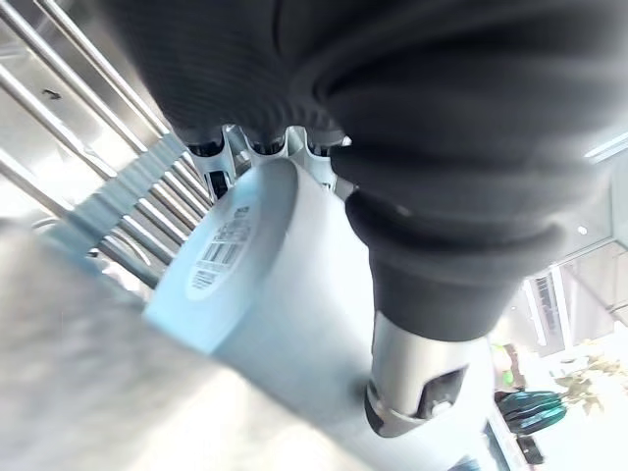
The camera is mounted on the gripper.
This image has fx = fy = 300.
The range from the camera to the cup at 260,295 is 89 mm.
Of the two, pixel 366,278 and pixel 470,243, the farther is pixel 366,278.
Measured from the camera, pixel 178,410 is 88 mm away.
From the camera's viewpoint, the farther of pixel 385,150 and pixel 360,260 is pixel 360,260.
The range from the camera to pixel 352,331 is 99 mm.
Pixel 470,243 lies at a distance from the cup at 260,295 of about 58 mm.
As the crow flies, pixel 366,278 to pixel 360,260 is 7 mm.
Measured point to point, pixel 352,331 and pixel 178,410 are 57 mm apart.
